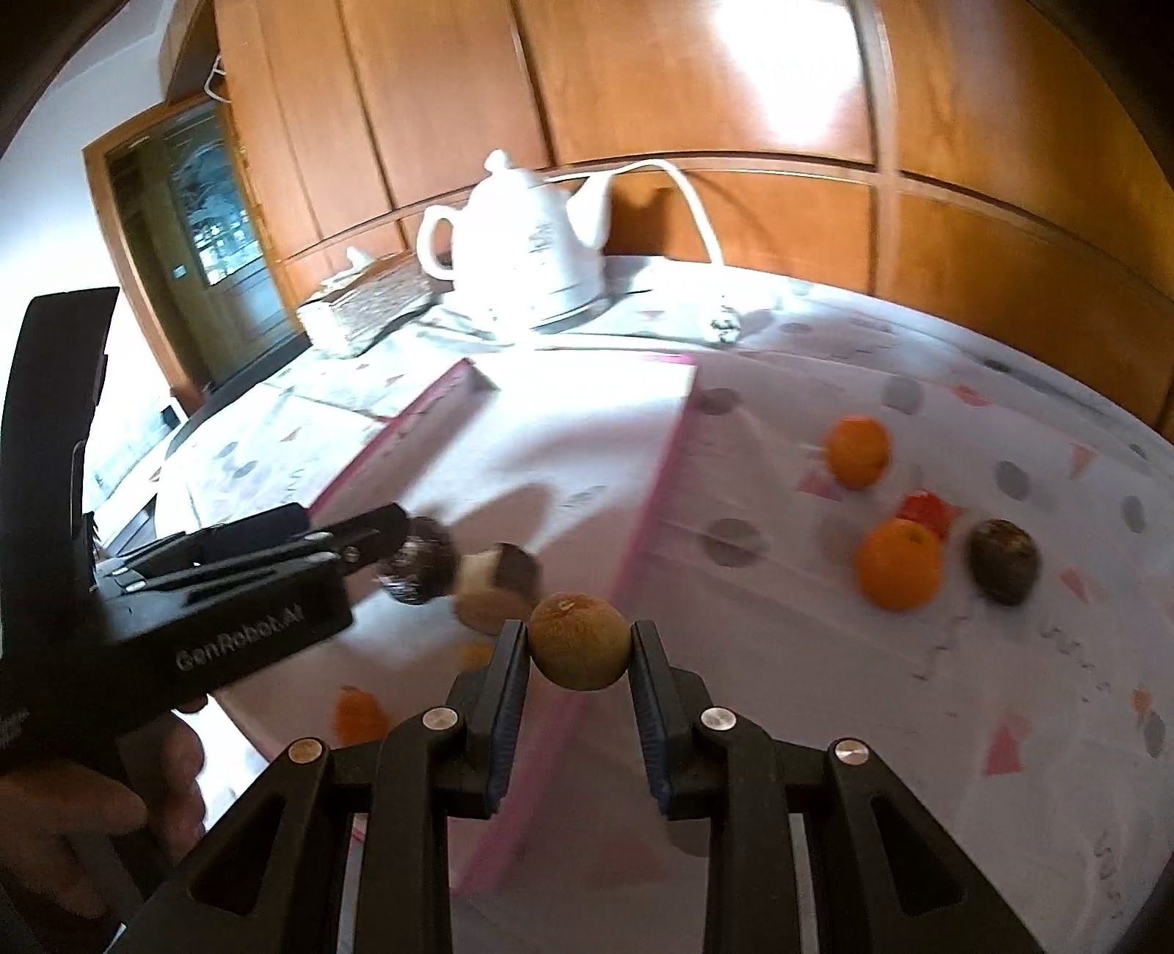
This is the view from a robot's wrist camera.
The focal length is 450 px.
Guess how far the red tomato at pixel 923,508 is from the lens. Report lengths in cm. 17.2 cm, roughly.
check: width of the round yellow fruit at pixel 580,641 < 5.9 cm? yes
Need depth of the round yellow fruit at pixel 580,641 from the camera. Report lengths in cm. Somewhere near 10.8 cm.
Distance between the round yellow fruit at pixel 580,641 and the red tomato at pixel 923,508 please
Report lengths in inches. Around 7.1 in, point to point.
